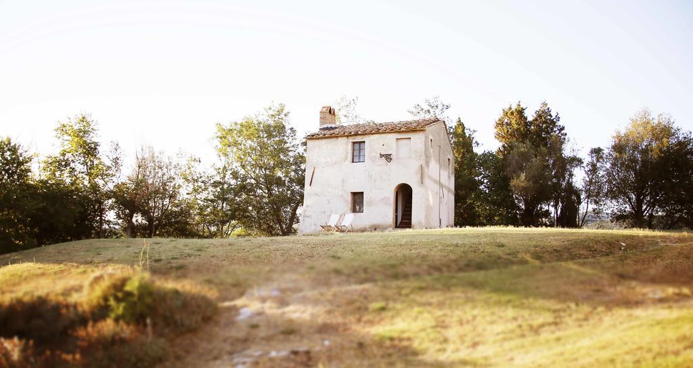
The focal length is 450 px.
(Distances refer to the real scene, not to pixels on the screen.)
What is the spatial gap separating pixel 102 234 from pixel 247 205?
9760 mm

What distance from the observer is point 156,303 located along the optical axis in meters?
6.48

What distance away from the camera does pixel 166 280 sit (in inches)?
276

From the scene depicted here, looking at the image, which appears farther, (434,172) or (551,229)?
(434,172)

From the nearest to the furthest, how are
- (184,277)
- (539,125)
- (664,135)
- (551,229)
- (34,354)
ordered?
(34,354)
(184,277)
(551,229)
(664,135)
(539,125)

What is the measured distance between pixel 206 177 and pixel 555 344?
31420mm

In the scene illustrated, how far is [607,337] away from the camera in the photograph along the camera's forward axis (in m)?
5.76

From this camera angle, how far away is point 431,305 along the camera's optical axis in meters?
6.66

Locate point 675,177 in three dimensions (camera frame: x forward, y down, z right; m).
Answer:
(30.58, -0.41, 22.32)

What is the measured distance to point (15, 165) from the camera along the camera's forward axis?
20797 mm

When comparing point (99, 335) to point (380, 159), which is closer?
point (99, 335)

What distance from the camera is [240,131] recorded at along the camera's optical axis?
34875 mm

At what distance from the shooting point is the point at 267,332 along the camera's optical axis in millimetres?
6242

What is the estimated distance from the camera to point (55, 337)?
618cm

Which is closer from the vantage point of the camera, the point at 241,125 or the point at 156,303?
the point at 156,303

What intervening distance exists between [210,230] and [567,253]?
27.4 m

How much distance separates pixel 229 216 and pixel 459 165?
1904 centimetres

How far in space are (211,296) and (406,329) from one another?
289 centimetres

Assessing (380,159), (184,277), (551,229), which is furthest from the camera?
(380,159)

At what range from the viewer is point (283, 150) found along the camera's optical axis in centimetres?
3447

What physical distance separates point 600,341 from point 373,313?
2.94 meters

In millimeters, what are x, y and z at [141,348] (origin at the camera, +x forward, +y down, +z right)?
(6039, 2192, -2750)

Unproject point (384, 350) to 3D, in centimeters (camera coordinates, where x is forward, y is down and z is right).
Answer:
(581, 213, 49)
